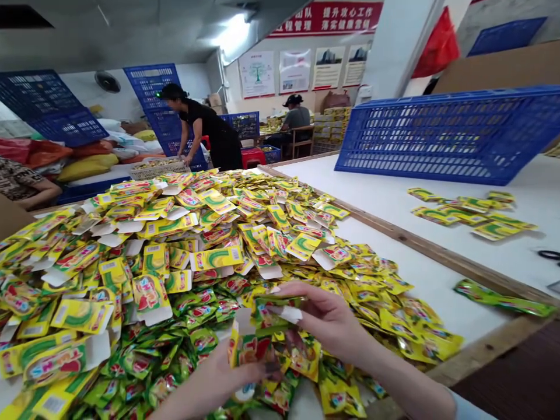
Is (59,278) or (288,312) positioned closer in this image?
(288,312)

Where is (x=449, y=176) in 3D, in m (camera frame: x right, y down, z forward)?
(0.776, -0.210, 1.084)

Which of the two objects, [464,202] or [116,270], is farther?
[464,202]

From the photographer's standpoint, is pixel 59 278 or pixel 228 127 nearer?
pixel 59 278

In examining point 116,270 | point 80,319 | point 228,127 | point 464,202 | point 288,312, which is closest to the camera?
point 288,312

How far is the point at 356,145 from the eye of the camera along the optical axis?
1.105 meters

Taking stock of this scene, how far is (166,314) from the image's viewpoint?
1.046 feet

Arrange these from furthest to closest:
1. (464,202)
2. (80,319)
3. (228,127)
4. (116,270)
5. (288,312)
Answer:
(228,127) → (464,202) → (116,270) → (80,319) → (288,312)

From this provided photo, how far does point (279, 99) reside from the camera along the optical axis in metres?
4.133

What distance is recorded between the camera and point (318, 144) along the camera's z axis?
3463 millimetres

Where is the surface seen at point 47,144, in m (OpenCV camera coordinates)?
(-2.528, -0.959, 1.459)

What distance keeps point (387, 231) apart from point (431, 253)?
0.395ft

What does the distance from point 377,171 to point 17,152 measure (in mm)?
3099

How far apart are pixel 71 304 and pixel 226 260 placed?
0.321m

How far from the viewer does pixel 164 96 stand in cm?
129.2

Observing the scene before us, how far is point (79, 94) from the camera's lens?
2.880 meters

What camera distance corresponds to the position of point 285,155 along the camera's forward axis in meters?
3.302

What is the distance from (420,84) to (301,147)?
2219mm

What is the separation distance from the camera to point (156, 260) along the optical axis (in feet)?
1.228

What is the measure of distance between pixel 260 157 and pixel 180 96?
1.133 m

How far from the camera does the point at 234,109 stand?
12.679 ft

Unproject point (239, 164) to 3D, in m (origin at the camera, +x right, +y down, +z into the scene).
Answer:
(-0.504, -0.728, 2.142)

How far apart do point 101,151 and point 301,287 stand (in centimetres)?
305.8
